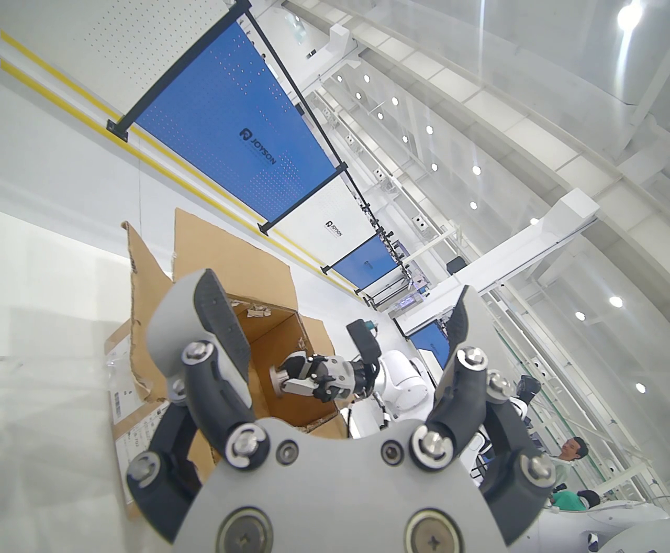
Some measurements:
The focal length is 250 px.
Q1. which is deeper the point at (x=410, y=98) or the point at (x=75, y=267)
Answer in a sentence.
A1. Out of the point at (x=410, y=98) and the point at (x=75, y=267), the one further from the camera is the point at (x=410, y=98).

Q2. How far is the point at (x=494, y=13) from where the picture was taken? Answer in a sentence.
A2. The point at (x=494, y=13) appears at a camera distance of 5.94 meters.

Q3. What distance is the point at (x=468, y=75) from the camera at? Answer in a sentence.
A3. The depth of the point at (x=468, y=75) is 7.56 meters.

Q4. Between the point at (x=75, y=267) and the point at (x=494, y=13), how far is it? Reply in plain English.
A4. Straight-line distance, the point at (x=494, y=13) to the point at (x=75, y=267): 10.01 meters.

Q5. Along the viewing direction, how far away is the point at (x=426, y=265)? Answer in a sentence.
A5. The camera is separated from the point at (x=426, y=265) by 8.90 meters.

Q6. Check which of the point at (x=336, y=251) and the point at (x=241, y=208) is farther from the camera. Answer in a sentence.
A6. When the point at (x=336, y=251) and the point at (x=241, y=208) are compared by camera distance, the farther is the point at (x=336, y=251).

